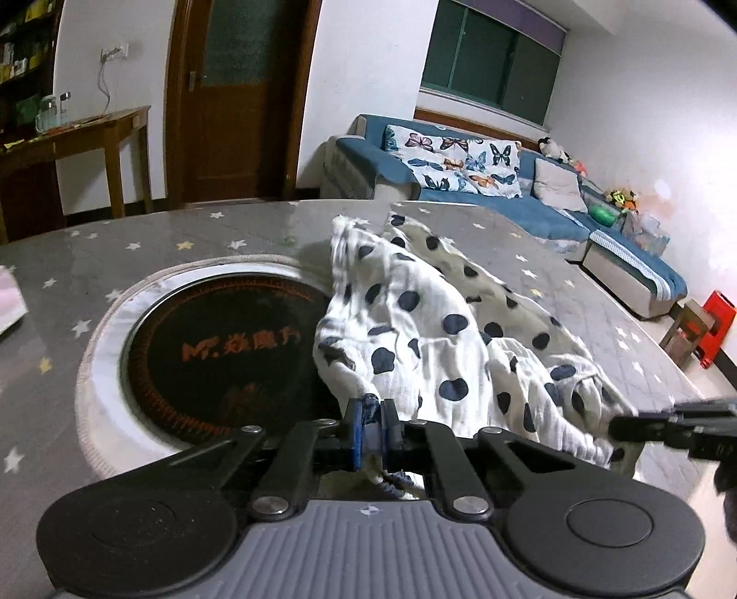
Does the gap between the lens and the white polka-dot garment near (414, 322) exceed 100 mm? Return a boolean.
true
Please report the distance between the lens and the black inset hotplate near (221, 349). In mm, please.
Depth: 281 mm.
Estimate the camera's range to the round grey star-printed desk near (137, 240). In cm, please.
It's 39.7 cm away.
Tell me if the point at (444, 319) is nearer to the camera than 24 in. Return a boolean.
true
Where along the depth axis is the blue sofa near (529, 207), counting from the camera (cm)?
224.3 cm, roughly.
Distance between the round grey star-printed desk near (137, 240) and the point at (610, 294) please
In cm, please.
Straight line: 284.5 cm.
